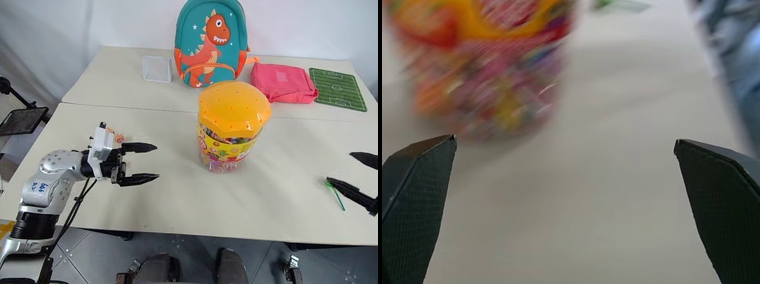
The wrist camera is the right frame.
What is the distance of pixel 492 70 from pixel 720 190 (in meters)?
0.16

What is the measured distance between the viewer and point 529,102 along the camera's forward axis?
0.741 feet

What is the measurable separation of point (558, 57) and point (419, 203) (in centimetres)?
16.6

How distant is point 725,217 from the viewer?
0.08m

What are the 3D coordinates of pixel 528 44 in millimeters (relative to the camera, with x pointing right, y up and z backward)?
(-26, 60, -194)

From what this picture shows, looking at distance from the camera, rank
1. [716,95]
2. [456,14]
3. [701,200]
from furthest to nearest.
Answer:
[716,95] → [456,14] → [701,200]

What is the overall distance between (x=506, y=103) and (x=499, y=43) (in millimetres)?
47

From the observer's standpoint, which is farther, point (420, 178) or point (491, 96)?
point (491, 96)

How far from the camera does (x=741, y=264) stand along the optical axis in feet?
0.24

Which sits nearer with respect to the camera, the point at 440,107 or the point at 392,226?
the point at 392,226

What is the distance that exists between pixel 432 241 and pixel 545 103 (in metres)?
0.17

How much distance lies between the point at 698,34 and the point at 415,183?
1.466 feet

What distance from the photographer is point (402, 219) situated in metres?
0.06

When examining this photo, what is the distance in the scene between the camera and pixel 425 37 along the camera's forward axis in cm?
18.9

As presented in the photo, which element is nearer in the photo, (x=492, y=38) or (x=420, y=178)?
(x=420, y=178)

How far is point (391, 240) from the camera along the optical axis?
59 mm

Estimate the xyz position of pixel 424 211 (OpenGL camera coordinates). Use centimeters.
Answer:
(-3.4, -1.6, -7.3)

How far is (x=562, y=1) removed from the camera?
0.19 m

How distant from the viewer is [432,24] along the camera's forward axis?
181 mm

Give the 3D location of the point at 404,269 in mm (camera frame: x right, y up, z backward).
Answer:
(-34, -26, -64)

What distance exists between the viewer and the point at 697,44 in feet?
1.36

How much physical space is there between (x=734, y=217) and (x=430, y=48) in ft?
0.61

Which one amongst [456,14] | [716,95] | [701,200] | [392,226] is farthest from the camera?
[716,95]
